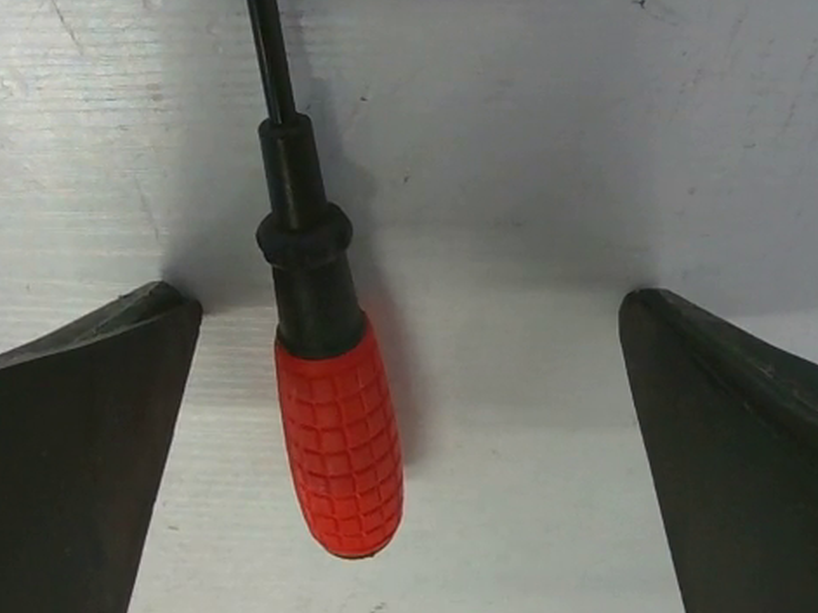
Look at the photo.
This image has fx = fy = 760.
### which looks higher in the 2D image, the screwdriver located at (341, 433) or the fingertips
the fingertips

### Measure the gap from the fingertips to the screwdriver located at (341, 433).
2.8 cm

